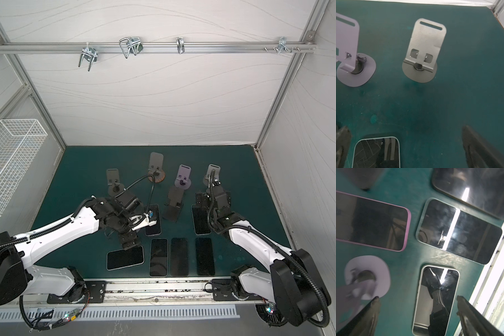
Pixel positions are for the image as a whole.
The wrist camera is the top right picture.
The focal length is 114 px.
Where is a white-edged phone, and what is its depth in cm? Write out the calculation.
Position in the image: (377, 155)
Edges: (353, 154), (400, 154)
Size in pixels = 400 − 353 = 47 px
Real size ≈ 7.5 cm
Distance = focal length × real size / size in pixels = 114 × 7.5 / 47 = 18.2 cm
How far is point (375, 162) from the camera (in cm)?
17.9
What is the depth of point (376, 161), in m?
0.180
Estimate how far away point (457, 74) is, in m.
0.275
